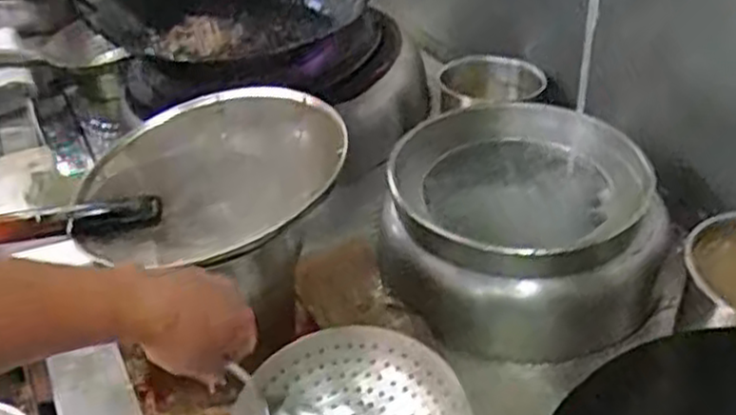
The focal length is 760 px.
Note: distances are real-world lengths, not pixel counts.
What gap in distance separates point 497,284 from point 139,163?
445 mm

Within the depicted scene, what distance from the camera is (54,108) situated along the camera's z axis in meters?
1.457

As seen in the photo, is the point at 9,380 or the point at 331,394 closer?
the point at 331,394

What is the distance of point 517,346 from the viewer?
2.977 feet

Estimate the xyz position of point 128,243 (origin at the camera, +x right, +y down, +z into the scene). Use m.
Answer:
(-0.240, 0.036, 0.766)

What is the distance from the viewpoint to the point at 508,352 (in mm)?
912

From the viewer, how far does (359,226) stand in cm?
115.3

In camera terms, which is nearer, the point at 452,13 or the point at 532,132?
the point at 532,132

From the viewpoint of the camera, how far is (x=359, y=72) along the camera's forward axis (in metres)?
1.234

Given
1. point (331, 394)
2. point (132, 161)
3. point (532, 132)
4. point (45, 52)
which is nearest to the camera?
point (331, 394)

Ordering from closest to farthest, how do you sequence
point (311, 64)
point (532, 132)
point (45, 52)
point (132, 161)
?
point (132, 161)
point (532, 132)
point (311, 64)
point (45, 52)

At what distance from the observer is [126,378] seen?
84.5cm

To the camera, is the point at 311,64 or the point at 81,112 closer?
the point at 311,64

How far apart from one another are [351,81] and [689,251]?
591 mm

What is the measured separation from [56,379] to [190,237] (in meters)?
0.239

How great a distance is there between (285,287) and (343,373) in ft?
0.362

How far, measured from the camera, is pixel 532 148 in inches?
40.39

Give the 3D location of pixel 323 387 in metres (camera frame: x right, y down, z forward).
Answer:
(-0.047, 0.190, 0.803)

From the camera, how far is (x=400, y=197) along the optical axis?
95.6 centimetres

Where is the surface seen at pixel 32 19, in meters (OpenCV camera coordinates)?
(-0.638, -0.358, 1.453)

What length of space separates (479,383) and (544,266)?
0.154 meters

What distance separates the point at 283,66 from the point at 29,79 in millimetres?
511

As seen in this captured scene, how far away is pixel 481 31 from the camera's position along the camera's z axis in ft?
4.807
